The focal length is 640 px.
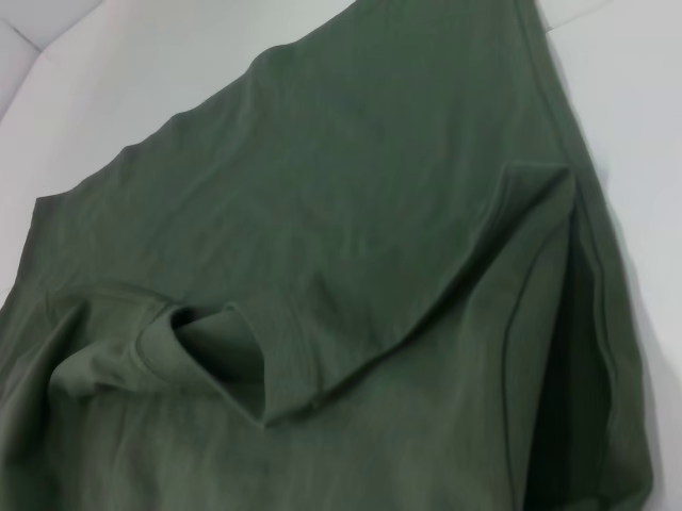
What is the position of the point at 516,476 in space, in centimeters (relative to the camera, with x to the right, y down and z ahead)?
(5.9, 7.6, 22.6)

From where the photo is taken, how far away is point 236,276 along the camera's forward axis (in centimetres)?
40.0

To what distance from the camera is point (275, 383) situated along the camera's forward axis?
1.038 feet

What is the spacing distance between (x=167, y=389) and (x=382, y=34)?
276 millimetres

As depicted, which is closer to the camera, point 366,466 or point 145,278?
point 366,466

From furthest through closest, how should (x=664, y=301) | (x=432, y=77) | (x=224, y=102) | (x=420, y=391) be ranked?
(x=224, y=102) > (x=432, y=77) > (x=420, y=391) > (x=664, y=301)

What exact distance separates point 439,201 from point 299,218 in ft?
0.329

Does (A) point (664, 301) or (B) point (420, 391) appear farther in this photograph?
(B) point (420, 391)

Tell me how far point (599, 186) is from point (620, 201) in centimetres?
1.4

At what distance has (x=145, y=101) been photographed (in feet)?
2.244

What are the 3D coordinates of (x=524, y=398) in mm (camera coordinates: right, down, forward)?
(66, 52, 239)

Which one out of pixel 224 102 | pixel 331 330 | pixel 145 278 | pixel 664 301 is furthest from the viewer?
pixel 224 102

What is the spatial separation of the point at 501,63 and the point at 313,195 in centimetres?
13.1

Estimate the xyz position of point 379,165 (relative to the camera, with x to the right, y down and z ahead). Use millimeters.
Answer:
(19, -54, 372)

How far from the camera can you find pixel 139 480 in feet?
1.144

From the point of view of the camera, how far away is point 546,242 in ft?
0.892

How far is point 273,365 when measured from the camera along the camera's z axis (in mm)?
323

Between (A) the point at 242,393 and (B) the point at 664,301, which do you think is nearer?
(B) the point at 664,301

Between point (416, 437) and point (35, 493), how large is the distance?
280 mm

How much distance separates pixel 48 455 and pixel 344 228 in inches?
9.91

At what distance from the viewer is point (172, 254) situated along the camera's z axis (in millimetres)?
463

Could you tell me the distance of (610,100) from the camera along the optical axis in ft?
0.960

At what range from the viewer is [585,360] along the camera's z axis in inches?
9.39
